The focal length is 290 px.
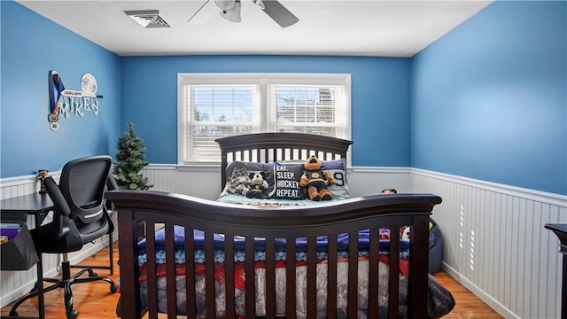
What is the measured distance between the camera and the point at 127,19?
8.98ft

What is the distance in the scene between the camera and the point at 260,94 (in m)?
3.83

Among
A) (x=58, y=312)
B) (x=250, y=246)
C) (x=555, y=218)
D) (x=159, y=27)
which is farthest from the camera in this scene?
(x=159, y=27)

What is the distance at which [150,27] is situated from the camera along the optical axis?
9.49ft

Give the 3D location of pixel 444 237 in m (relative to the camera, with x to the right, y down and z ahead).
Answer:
(1.71, 0.83, 3.11)

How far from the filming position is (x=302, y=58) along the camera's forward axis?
3.79m

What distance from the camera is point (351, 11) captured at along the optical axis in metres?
2.52

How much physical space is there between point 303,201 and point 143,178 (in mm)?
2207

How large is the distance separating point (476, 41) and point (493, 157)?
104cm

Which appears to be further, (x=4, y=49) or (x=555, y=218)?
(x=4, y=49)

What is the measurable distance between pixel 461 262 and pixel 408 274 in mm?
2000

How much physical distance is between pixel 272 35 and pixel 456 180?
7.75ft

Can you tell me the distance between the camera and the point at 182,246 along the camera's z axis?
128 cm

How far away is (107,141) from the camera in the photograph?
3688mm

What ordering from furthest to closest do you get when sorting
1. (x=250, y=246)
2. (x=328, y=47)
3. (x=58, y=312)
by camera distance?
(x=328, y=47) → (x=58, y=312) → (x=250, y=246)

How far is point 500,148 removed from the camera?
225cm

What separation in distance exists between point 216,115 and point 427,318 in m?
3.31

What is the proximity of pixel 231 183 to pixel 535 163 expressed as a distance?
2428mm

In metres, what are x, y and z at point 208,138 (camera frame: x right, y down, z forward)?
(-1.01, -0.28, 3.93)

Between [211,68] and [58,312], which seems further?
[211,68]

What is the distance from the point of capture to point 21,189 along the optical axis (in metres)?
2.48

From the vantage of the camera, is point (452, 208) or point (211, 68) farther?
point (211, 68)

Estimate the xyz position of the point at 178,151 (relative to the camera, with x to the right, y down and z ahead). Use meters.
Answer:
(-1.40, -0.11, 3.91)
